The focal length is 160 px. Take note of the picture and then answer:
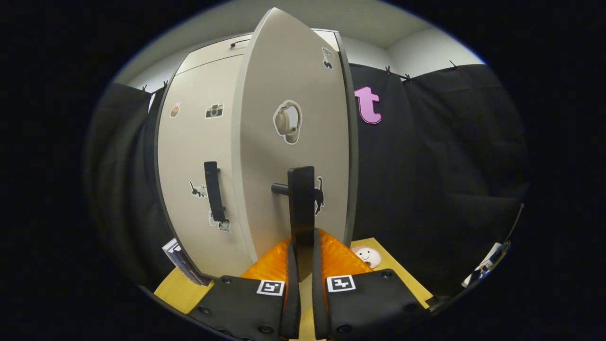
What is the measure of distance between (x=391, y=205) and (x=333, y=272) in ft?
2.94

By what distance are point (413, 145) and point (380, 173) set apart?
0.32 meters

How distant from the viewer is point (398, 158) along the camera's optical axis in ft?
2.43

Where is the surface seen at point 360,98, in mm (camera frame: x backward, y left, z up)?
(-656, -292, 442)

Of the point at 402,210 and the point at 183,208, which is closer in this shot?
the point at 183,208

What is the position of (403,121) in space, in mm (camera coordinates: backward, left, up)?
(-707, -585, 357)

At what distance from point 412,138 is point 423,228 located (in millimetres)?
675

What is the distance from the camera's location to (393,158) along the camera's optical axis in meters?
0.74

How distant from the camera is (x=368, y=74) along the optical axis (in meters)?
0.63

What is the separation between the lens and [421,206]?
2.544 ft

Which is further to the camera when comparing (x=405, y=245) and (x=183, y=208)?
(x=405, y=245)

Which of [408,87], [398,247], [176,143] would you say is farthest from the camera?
[398,247]

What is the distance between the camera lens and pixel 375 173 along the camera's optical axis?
74.0 cm

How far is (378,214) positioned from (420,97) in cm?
93.3

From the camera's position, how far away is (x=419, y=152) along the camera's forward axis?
73.6 centimetres

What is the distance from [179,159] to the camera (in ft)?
0.45

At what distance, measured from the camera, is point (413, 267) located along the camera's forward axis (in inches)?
27.12

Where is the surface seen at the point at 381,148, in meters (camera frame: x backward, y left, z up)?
(-0.720, -0.409, 0.152)

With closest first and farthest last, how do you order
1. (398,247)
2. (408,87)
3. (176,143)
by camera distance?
1. (176,143)
2. (408,87)
3. (398,247)

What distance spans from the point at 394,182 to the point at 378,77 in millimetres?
708

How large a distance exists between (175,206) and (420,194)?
1136mm

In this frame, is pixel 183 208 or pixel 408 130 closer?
pixel 183 208

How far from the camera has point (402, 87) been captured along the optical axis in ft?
2.20
